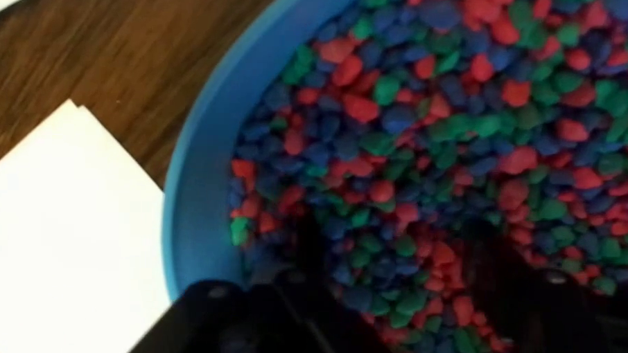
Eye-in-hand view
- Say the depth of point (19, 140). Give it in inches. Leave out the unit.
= 7.4
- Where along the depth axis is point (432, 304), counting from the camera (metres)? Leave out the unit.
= 0.174
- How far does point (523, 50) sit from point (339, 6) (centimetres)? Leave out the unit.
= 4.8
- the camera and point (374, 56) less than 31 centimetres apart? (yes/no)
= yes
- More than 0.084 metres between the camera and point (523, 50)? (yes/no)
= yes
